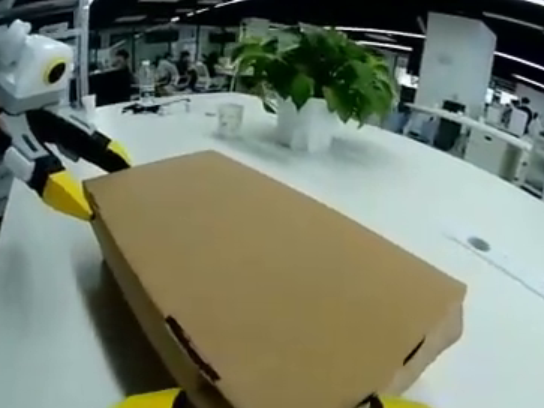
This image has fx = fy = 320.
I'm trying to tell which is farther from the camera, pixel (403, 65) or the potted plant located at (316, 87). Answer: Pixel (403, 65) is further away.
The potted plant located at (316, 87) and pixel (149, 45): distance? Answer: About 6.57 m, straight-line.
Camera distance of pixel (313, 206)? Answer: Depth: 0.22 m.
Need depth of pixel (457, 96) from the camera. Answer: It's roughly 4.58 m from the lens.
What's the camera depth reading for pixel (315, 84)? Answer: Maybe 0.61 m.
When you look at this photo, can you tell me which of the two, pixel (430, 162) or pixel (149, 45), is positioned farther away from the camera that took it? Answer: Pixel (149, 45) is farther.
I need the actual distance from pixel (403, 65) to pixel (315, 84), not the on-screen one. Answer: That's roughly 6.11 m.
